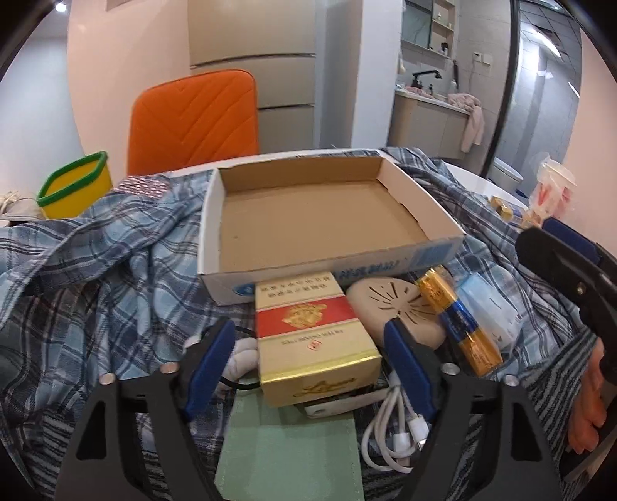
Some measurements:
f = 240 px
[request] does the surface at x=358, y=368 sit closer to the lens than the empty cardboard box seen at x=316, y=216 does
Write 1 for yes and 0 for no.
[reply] 1
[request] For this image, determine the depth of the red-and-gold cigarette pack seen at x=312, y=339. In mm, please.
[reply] ~111 millimetres
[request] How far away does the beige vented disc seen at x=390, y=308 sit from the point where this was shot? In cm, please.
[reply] ~15.0 centimetres
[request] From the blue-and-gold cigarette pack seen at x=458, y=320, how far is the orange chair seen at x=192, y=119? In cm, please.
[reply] ~54.2 centimetres
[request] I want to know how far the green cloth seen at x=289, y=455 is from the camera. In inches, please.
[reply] ~3.5 inches
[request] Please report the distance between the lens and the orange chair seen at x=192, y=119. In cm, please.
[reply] ~39.3 centimetres
